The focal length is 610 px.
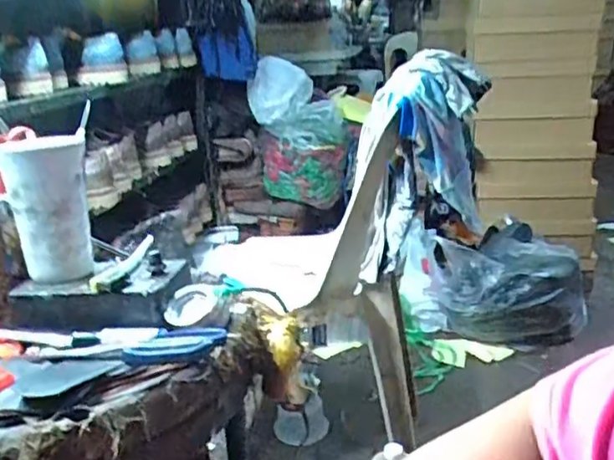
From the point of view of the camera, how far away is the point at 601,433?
0.253m

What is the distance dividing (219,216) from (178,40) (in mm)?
543

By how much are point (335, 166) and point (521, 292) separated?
0.670 m

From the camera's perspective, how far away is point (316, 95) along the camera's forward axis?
1869 millimetres

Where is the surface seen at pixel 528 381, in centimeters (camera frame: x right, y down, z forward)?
(55.7, 38.2, 153.6)

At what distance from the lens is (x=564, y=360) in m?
1.614

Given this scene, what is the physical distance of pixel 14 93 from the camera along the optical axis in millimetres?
1139

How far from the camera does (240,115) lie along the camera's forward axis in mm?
1889

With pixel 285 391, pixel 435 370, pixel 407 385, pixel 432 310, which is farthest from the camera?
pixel 432 310

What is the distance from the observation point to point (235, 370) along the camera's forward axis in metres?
0.545

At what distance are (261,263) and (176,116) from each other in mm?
619

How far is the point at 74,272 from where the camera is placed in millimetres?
622

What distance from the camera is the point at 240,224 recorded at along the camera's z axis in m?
1.981

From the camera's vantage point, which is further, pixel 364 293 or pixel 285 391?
pixel 364 293

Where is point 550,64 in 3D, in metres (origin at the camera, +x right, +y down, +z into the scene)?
(0.716, -0.487, 1.799)

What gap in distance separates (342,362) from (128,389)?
3.948 feet

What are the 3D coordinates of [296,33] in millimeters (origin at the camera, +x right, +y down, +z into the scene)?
(-42, -779, 2425)

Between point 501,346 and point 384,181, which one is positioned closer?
point 384,181

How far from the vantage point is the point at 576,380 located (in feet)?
0.940

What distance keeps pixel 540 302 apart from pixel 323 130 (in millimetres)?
776

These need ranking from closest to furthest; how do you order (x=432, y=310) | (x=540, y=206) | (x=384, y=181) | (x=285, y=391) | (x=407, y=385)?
(x=285, y=391), (x=384, y=181), (x=407, y=385), (x=432, y=310), (x=540, y=206)

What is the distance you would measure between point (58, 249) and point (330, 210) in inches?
56.91

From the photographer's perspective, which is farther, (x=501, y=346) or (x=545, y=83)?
(x=545, y=83)
